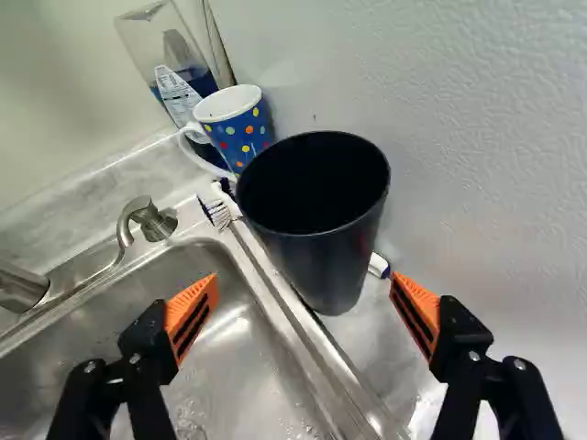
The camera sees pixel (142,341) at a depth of 10 cm.
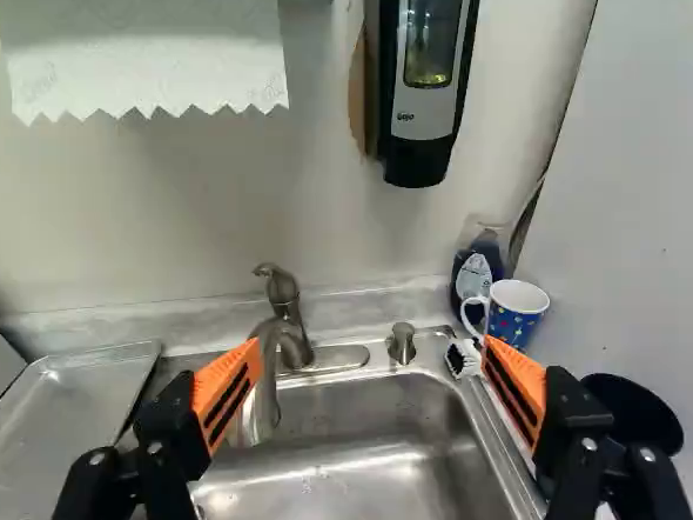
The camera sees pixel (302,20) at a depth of 36 cm.
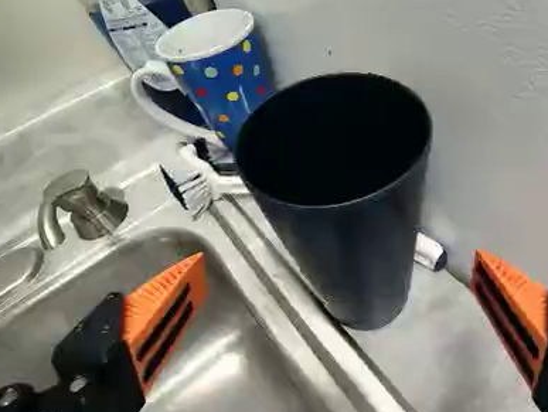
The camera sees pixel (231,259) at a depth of 33 cm.
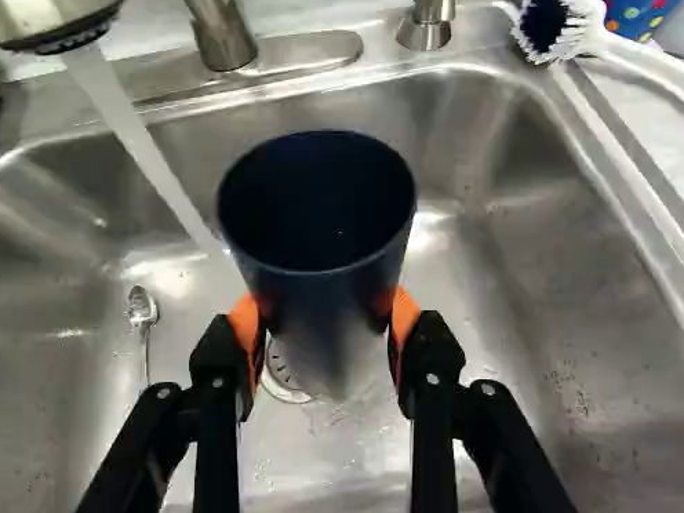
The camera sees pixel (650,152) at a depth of 26 cm.
